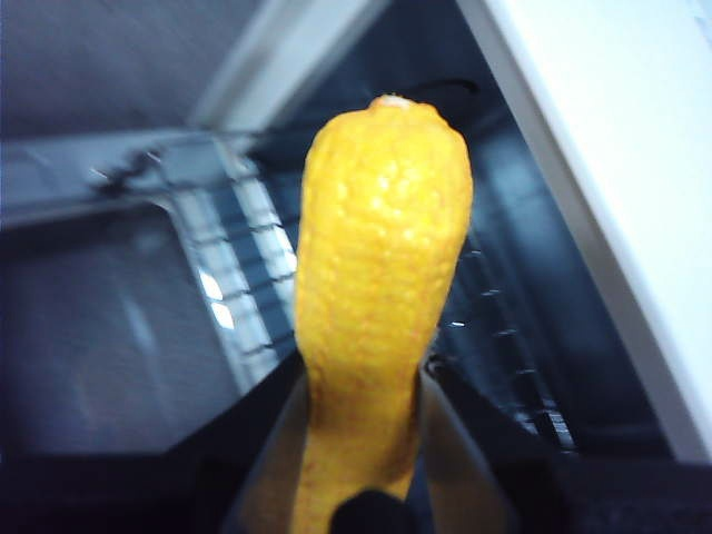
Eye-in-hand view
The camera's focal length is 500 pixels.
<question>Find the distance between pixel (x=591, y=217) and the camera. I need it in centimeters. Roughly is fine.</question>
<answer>I'd estimate 13 centimeters.</answer>
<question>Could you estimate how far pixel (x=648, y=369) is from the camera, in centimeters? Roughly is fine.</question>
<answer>Maybe 13 centimeters.</answer>
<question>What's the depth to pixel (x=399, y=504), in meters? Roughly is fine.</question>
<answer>0.09 meters.</answer>
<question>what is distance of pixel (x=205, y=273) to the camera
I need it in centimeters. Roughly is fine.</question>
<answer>It's 26 centimeters away.</answer>
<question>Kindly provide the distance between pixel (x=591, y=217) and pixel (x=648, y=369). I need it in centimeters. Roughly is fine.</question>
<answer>Looks like 4 centimeters.</answer>
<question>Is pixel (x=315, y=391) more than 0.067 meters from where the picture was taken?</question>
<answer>yes</answer>
